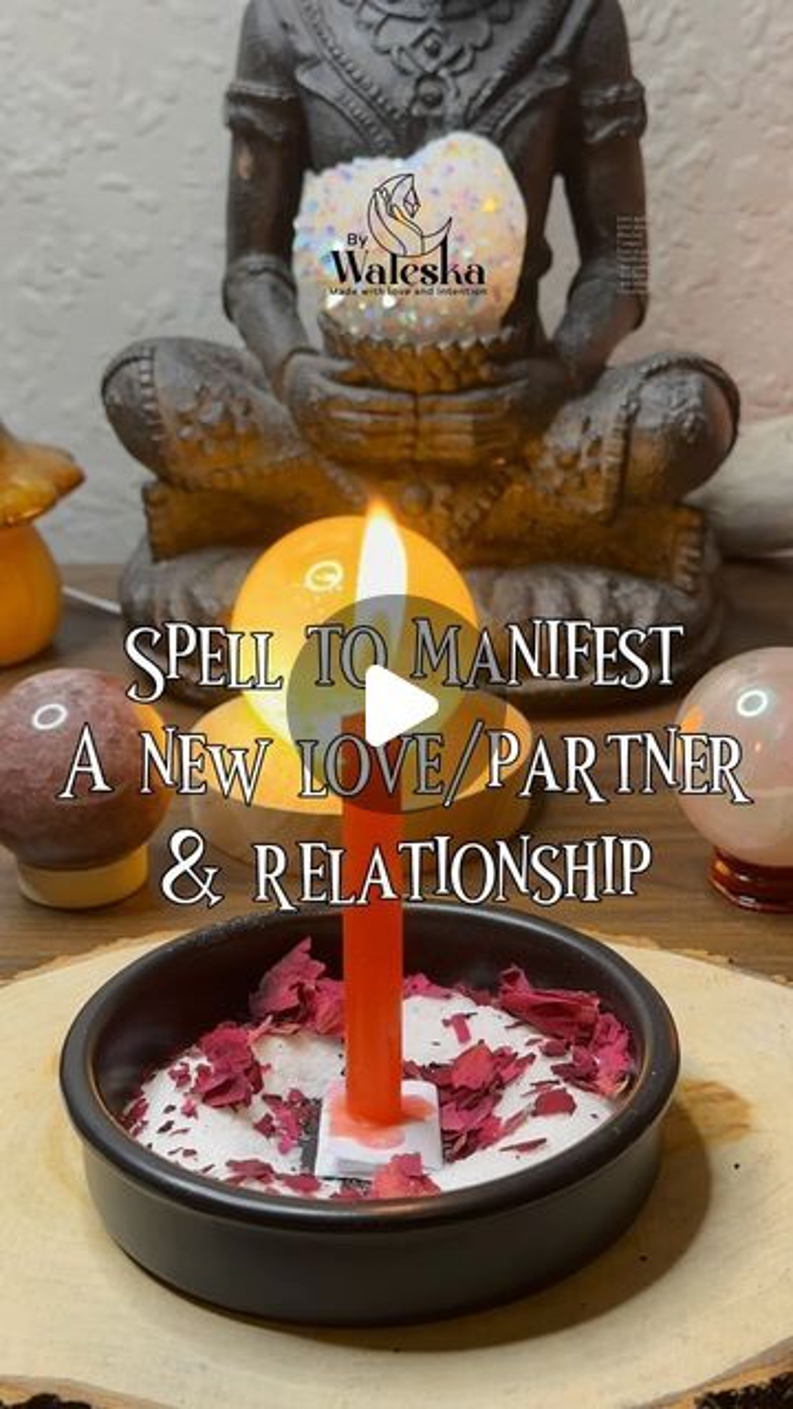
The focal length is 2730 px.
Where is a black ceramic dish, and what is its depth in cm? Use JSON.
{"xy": [384, 1231], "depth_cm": 55.6}
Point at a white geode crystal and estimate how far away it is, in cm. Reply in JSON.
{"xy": [415, 243], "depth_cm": 92.7}
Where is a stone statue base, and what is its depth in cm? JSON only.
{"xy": [492, 597], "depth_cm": 96.8}
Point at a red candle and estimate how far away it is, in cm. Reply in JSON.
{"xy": [373, 945], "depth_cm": 57.5}
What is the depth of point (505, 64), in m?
0.945
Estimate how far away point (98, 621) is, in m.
1.069
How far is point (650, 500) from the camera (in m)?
0.969
